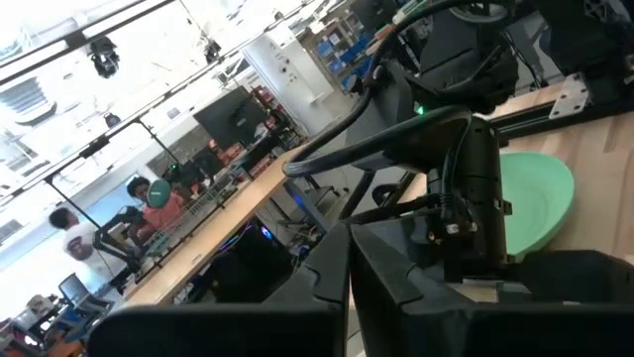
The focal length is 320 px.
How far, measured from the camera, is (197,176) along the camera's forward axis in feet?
10.512

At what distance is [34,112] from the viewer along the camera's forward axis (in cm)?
334.5

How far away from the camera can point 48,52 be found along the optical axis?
2.156m

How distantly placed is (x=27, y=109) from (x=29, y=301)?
2.274 metres

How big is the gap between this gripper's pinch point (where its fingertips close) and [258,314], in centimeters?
7.7

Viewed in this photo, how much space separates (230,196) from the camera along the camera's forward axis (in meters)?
2.676

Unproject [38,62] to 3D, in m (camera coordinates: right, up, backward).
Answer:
(-1.907, 0.802, -2.149)

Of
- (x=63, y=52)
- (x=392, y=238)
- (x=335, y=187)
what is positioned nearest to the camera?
(x=392, y=238)

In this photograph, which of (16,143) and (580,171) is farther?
(16,143)

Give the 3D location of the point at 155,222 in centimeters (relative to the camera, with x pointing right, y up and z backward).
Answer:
(-148.9, -37.1, -288.3)

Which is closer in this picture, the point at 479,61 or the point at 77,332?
the point at 479,61

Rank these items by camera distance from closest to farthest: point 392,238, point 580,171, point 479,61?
point 392,238 < point 479,61 < point 580,171

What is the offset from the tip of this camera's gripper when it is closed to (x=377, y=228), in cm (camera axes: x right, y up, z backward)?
(2.7, -1.1, -9.8)

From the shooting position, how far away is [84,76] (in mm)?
3763

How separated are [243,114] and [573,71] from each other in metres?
2.865

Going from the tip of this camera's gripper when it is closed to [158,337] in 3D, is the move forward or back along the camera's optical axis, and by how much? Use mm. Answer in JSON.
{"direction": "back", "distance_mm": 74}

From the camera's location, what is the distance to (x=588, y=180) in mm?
425

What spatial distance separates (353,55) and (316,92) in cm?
90.6

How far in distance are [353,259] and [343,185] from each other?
3359mm

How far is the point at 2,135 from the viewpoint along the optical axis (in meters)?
3.500

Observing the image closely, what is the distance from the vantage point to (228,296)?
226.3 centimetres

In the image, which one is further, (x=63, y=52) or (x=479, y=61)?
(x=63, y=52)

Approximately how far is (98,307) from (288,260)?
302.1 cm

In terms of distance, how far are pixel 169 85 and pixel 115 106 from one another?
2.294 ft

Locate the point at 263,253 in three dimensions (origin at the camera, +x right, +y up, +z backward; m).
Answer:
(-0.471, -0.595, -2.660)

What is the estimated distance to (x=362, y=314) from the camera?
87 millimetres

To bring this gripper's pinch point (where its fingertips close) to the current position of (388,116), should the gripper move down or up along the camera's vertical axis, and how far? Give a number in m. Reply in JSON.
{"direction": "up", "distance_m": 0.062}
